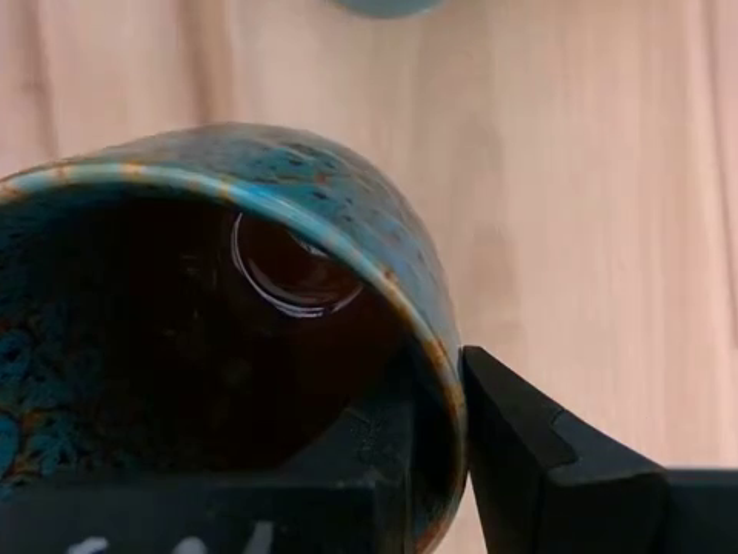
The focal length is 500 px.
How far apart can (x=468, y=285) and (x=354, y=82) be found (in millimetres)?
101

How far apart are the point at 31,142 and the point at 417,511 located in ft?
0.912

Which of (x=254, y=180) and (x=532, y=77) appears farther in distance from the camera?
(x=532, y=77)

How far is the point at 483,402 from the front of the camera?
0.083 metres

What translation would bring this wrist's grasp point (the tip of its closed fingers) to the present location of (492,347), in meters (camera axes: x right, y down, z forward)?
(0.039, 0.012, 0.110)

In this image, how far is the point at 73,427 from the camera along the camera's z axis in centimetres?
11.7

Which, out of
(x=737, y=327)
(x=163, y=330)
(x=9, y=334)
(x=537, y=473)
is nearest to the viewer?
(x=537, y=473)

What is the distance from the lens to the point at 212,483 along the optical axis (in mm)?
35

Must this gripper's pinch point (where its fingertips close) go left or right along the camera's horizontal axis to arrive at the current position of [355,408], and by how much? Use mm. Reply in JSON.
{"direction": "left", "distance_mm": 18}

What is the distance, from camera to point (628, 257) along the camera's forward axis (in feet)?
0.704

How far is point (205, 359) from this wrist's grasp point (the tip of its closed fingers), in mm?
79

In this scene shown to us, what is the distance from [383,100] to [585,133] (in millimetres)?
89

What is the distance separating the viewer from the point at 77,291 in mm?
122

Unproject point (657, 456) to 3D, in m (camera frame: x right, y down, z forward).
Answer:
(0.132, 0.082, 0.218)

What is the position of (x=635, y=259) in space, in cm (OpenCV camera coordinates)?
(11.9, -0.8, 21.5)

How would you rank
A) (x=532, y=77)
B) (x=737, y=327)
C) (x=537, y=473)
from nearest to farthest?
(x=537, y=473) < (x=532, y=77) < (x=737, y=327)

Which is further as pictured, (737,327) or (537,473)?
(737,327)

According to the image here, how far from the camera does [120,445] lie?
0.124 metres

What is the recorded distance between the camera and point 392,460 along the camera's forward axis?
0.196 ft

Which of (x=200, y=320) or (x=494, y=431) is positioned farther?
(x=200, y=320)

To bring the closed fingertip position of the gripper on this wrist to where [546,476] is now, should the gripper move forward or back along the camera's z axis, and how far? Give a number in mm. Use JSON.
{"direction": "back", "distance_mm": 49}

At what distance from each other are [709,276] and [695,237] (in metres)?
0.018

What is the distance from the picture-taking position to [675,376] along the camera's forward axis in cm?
21.6

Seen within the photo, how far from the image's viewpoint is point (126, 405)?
5.15 inches

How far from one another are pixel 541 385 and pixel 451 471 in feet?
0.484

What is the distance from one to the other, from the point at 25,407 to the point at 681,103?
10.13 inches

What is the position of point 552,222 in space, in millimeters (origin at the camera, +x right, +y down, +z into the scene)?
(81, -24, 215)
